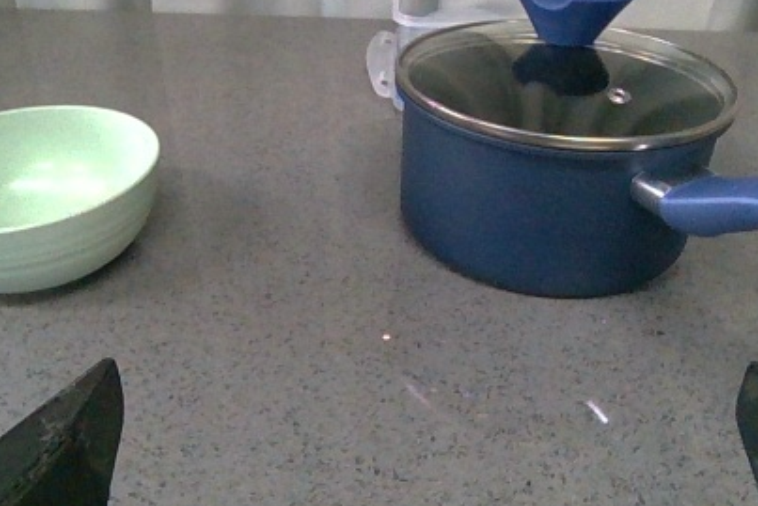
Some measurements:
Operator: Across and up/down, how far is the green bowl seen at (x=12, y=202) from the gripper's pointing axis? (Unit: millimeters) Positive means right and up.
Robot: (-202, -136)
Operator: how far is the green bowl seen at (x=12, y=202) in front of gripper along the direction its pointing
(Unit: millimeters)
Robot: 291
